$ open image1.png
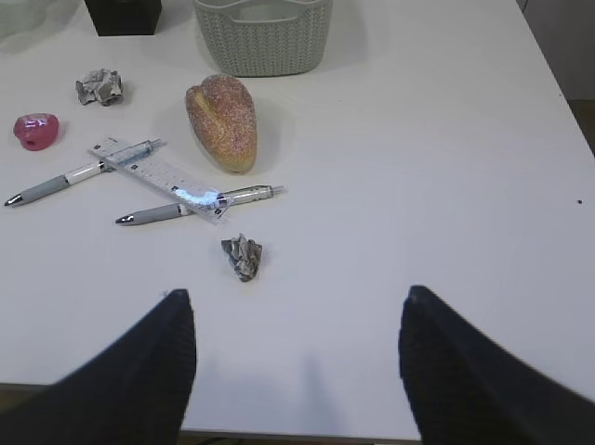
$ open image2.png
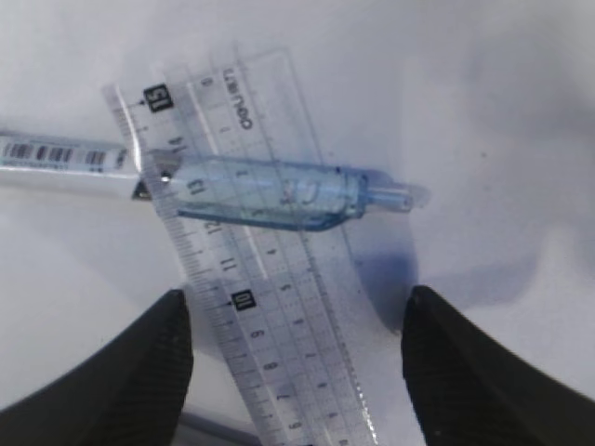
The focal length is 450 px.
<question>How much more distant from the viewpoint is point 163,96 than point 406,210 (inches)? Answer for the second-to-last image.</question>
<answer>around 4.1 inches</answer>
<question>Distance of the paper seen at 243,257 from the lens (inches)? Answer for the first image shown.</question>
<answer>around 14.2 inches</answer>
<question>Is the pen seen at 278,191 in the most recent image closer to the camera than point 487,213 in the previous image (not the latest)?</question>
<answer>yes</answer>
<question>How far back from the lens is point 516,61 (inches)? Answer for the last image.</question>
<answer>around 4.0 inches</answer>
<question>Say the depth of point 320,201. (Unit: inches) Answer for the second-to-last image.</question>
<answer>around 16.3 inches</answer>
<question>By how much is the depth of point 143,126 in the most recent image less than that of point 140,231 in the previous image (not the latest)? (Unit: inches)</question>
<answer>11.8 inches</answer>
